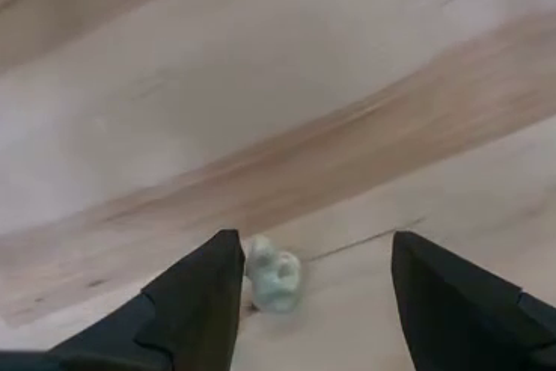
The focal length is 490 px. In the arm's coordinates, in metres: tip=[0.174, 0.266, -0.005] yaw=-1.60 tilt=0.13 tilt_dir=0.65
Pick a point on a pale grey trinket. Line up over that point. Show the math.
Pale grey trinket: pixel (276, 275)
Spot straight below the gripper: (323, 253)
Gap right in the picture: about -0.011 m
Gap up in the picture: about -0.005 m
Picture right, in the arm's axes = (cos(yaw), sin(yaw)) = (cos(-1.60), sin(-1.60)) = (-0.029, -1.000)
Picture up, in the arm's axes = (-sin(yaw), cos(yaw)) = (1.000, -0.029)
Move = gap right * picture right + gap up * picture up = -0.011 * (-0.029, -1.000) + (-0.005) * (1.000, -0.029) = (-0.005, 0.011) m
Target = tip + move = (0.174, 0.266) + (-0.005, 0.011) = (0.169, 0.277) m
Length of the move = sqrt((-0.005)^2 + 0.011^2) = 0.012 m
Lined up before the move (within 0.02 m)? 0.012 < 0.02, so yes
